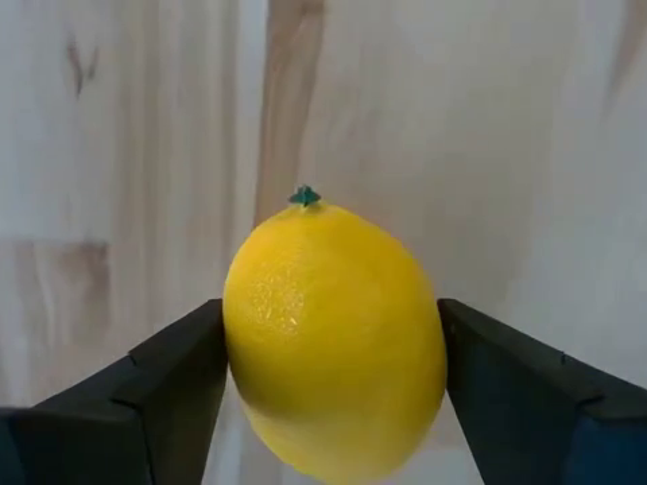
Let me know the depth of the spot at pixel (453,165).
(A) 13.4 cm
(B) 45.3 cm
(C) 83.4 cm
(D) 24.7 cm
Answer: (A)
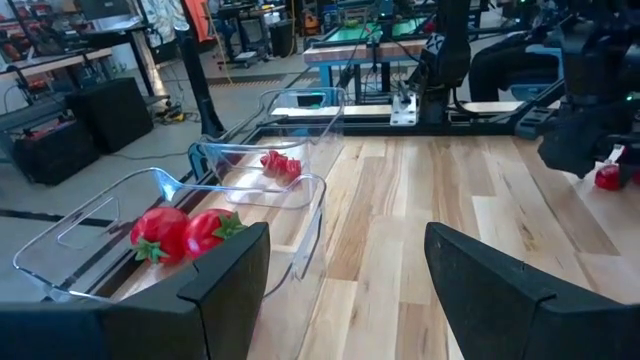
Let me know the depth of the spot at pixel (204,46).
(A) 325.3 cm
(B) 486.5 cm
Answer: (B)
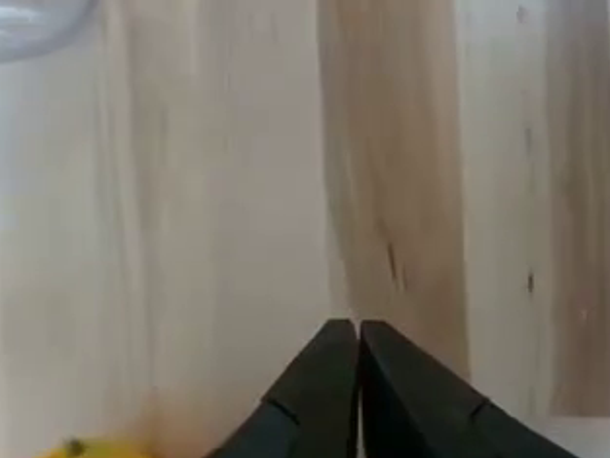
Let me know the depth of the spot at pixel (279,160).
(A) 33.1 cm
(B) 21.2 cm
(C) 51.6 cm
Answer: (B)
